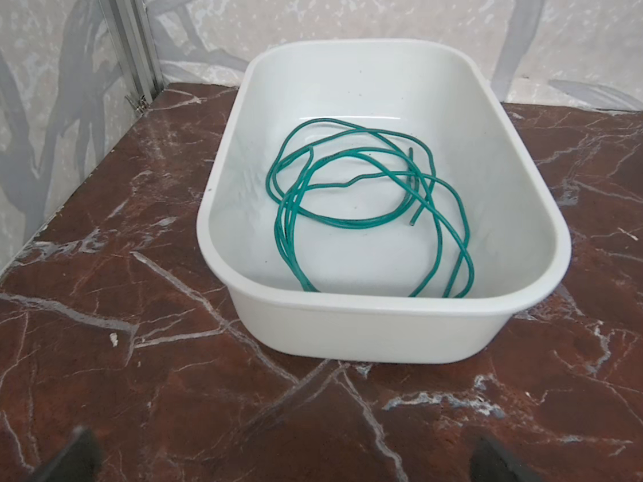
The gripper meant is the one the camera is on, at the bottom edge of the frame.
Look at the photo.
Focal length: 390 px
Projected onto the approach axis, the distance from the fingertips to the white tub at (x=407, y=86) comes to 11 inches.
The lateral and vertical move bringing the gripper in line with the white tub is 4 inches to the right and 2 inches up.
